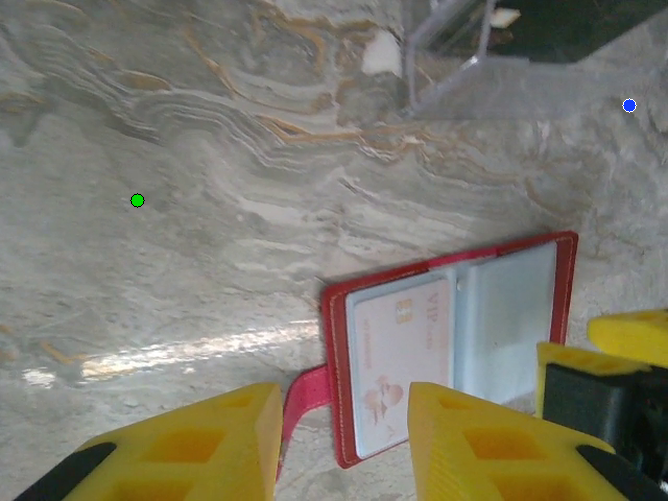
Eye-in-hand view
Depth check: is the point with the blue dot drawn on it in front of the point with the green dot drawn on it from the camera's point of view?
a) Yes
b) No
b)
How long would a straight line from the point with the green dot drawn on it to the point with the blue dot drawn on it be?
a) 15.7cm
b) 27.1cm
b)
